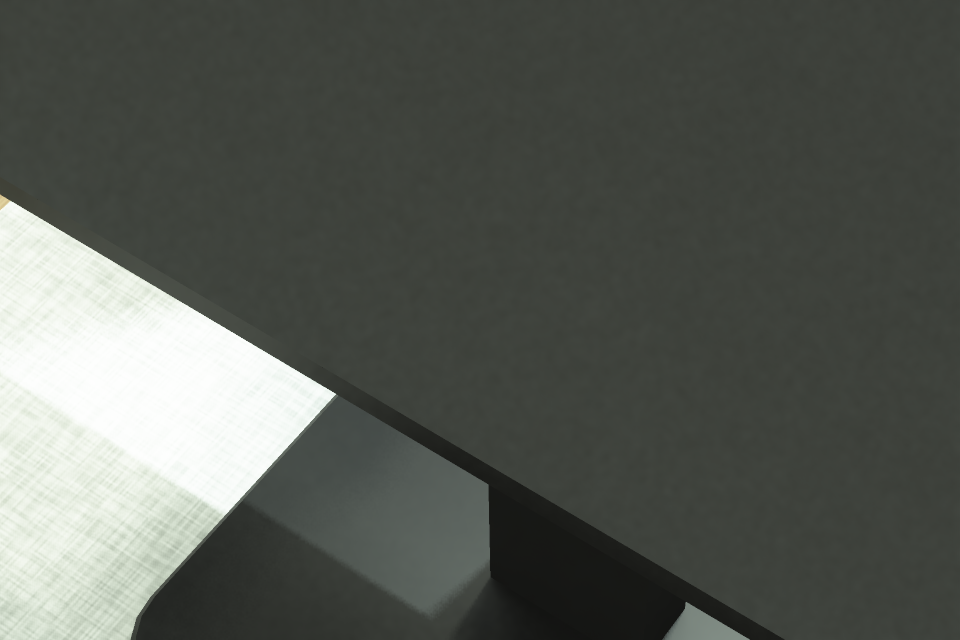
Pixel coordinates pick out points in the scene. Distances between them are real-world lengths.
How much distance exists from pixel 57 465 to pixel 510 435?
0.197m

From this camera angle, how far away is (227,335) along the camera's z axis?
0.722 m

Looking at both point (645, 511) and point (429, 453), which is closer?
point (645, 511)

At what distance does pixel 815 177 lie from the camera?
41.2 centimetres

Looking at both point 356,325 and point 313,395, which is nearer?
point 356,325

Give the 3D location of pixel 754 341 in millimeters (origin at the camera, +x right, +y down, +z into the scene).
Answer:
(60, 5, 462)

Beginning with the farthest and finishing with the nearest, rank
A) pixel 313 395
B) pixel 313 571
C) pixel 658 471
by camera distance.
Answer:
pixel 313 395
pixel 313 571
pixel 658 471

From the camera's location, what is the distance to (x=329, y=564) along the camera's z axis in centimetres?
65.5

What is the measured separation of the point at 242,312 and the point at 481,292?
0.112m

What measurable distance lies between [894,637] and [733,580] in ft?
0.154

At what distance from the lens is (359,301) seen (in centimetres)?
55.9

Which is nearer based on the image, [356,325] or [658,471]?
[658,471]

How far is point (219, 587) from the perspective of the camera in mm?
651

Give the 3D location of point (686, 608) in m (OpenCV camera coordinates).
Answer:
(0.063, 0.088, 0.644)

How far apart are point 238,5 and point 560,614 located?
232 mm

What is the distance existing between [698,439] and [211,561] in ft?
0.687

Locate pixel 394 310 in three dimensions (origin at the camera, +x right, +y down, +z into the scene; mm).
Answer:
(-22, -2, 551)

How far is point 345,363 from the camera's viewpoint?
1.932 feet

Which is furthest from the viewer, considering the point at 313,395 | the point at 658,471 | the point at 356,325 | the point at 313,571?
the point at 313,395

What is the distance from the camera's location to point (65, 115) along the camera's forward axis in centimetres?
58.9

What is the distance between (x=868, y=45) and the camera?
37.8 centimetres

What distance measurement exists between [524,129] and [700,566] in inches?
5.65

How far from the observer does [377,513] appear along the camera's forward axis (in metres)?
0.666
